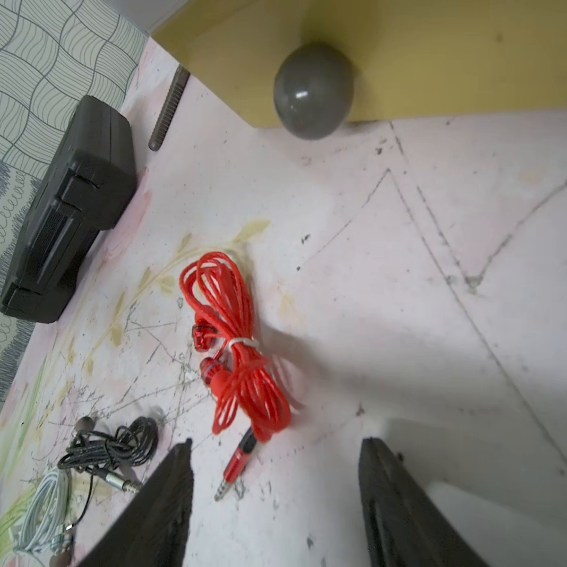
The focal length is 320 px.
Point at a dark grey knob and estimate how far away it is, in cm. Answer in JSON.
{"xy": [314, 79], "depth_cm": 10.5}
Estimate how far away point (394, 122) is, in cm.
13.3
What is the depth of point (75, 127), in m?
0.37
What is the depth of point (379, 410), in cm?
10.2
